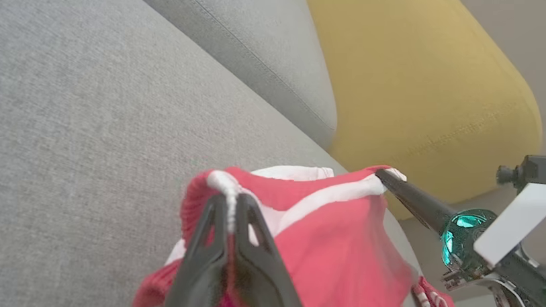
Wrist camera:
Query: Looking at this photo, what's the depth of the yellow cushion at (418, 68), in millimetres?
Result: 780 millimetres, roughly.
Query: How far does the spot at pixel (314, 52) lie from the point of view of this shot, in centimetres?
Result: Around 80 centimetres.
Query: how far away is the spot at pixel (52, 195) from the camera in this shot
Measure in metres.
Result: Looks like 0.12 metres.
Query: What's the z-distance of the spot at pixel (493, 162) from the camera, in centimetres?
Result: The camera is 74 centimetres from the spot at pixel (493, 162).
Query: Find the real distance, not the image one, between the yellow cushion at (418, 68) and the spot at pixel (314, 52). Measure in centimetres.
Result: About 23 centimetres apart.
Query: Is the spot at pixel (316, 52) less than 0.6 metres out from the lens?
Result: No.
